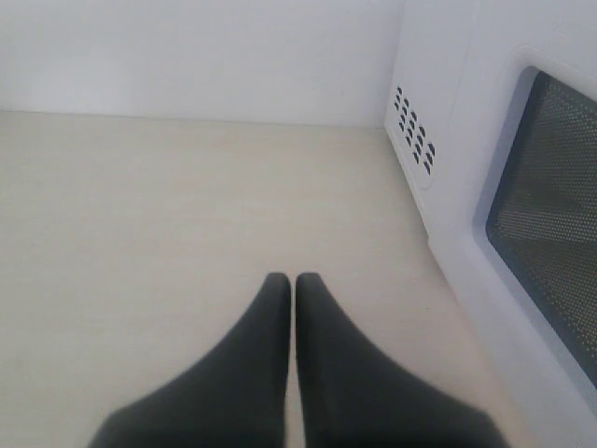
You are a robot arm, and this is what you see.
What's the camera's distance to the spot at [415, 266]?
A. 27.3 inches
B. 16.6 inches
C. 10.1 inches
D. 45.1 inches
B
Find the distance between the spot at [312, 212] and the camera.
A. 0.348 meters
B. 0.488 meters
B
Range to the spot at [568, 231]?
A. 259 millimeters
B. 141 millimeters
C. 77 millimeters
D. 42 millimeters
A
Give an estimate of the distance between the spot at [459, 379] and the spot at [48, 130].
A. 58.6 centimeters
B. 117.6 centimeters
A
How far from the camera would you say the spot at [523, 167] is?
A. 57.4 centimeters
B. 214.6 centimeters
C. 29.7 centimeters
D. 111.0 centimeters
C
